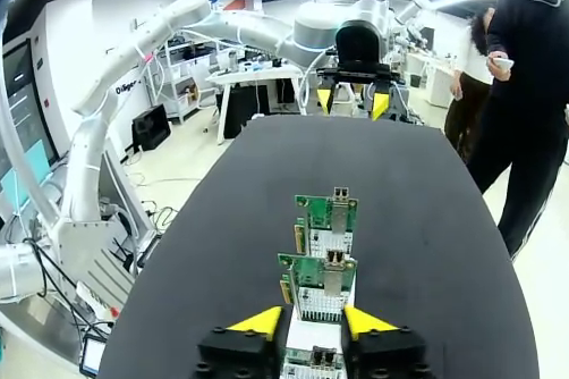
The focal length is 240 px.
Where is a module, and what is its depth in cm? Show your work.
Location: (325, 229)
Edge pixels: (297, 222), (355, 222)
Apparent size = 355 - 297 = 58 px
Actual size ≈ 6.4 cm
Distance from the camera = focal length * actual size / apparent size = 240 * 6.4 / 58 = 26.5 cm
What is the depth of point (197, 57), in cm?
297.9
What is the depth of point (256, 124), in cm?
75.9
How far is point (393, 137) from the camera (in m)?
0.66
